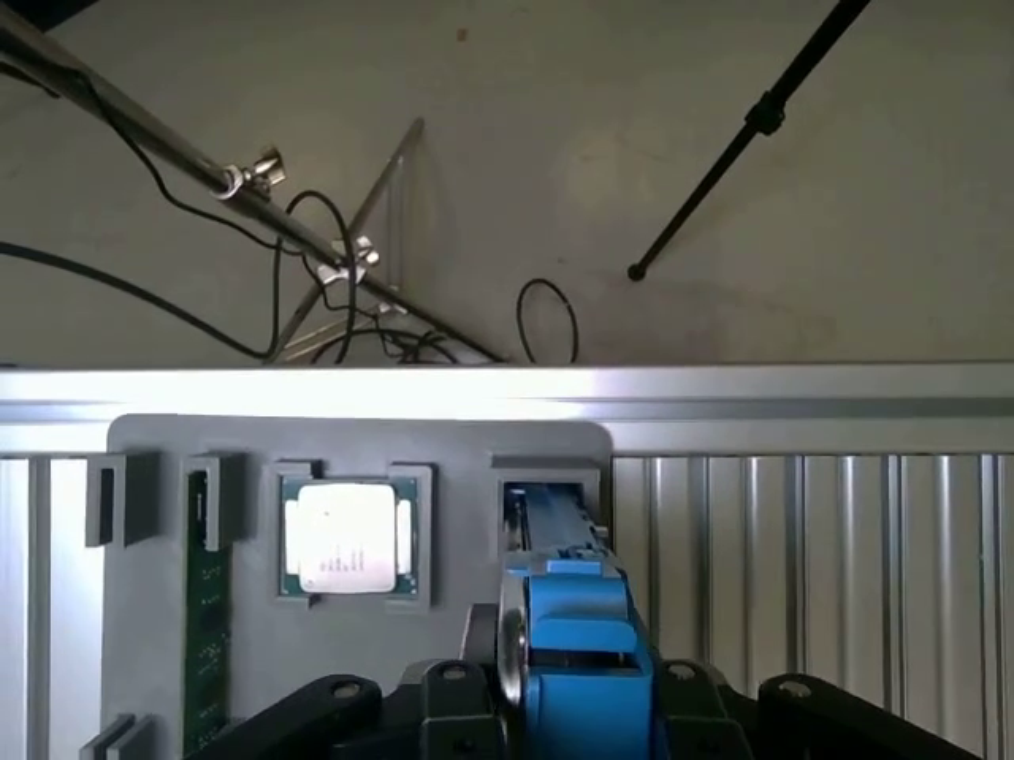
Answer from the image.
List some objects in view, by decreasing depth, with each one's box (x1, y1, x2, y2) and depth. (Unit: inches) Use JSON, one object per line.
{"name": "black cable", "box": [0, 241, 280, 359], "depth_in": 43.4}
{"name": "black tripod leg", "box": [627, 125, 757, 282], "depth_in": 41.7}
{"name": "black cable", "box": [368, 315, 459, 364], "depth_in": 40.7}
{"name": "black cable", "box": [311, 326, 459, 364], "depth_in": 40.4}
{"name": "metal light stand", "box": [627, 0, 870, 282], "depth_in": 25.3}
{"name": "black tripod leg", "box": [770, 0, 870, 108], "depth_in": 21.6}
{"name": "metal light stand", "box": [0, 3, 504, 363], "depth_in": 10.1}
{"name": "green RAM module", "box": [182, 470, 231, 757], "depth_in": 9.4}

